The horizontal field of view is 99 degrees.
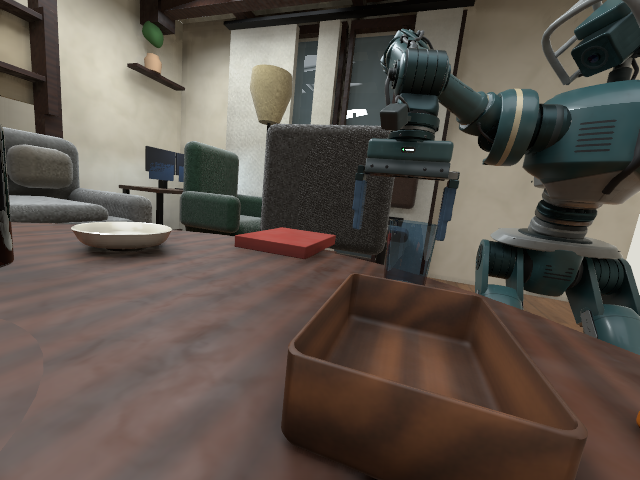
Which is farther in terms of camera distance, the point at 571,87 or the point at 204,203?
the point at 571,87

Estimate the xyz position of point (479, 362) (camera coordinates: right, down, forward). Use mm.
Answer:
(126, 97, 215)

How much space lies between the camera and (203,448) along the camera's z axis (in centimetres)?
12.8

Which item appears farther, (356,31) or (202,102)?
(202,102)

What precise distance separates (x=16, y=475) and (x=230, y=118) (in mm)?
4207

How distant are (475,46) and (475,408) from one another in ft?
12.995

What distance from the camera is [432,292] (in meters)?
0.252

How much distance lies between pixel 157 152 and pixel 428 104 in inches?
140.31

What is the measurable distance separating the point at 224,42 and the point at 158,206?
2.688 m

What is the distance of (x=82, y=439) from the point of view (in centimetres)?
12.7

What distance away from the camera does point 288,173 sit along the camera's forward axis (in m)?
1.009

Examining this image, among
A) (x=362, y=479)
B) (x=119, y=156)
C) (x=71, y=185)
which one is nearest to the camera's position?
(x=362, y=479)

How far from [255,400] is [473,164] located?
358.6cm

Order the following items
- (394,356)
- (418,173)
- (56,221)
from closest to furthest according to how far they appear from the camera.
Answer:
1. (394,356)
2. (418,173)
3. (56,221)

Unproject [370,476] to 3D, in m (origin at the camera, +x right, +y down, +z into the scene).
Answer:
(0.023, 0.106, 0.122)

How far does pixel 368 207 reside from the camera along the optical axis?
0.932 m

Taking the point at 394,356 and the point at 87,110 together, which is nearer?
the point at 394,356

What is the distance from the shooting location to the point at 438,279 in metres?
3.362

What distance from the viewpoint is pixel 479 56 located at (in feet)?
9.754

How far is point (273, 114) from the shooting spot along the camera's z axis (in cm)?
229.6

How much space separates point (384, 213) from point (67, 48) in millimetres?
3947

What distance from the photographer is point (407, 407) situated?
0.111 metres

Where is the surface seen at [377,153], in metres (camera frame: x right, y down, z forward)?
(0.081, -0.121, 0.381)
